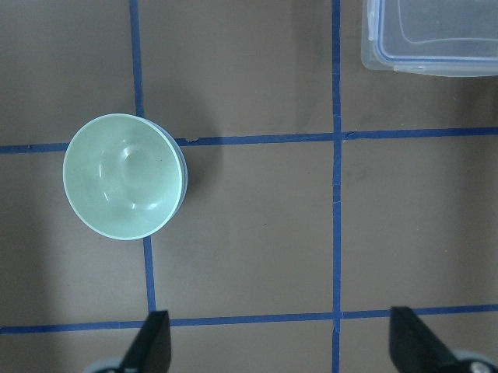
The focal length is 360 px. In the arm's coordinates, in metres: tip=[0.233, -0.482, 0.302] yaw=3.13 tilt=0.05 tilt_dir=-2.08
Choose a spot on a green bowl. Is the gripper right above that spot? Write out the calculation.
Green bowl: pixel (125, 166)
Going straight down, the gripper lands at: (255, 215)
Gap right in the picture ≈ -0.158 m
Gap up in the picture ≈ 0.066 m
Picture right, in the arm's axes = (cos(yaw), sin(yaw)) = (cos(3.13), sin(3.13)) = (-1.000, 0.012)
Picture up, in the arm's axes = (-sin(yaw), cos(yaw)) = (-0.012, -1.000)
Move = gap right · picture right + gap up · picture up = -0.158 · (-1.000, 0.012) + 0.066 · (-0.012, -1.000) = (0.157, -0.068) m
Goal = tip + move = (0.233, -0.482) + (0.157, -0.068) = (0.390, -0.550) m
Distance to move = √(0.157² + (-0.068)²) = 0.171 m
Lined up (within 0.02 m)? 0.171 ≥ 0.02, so no
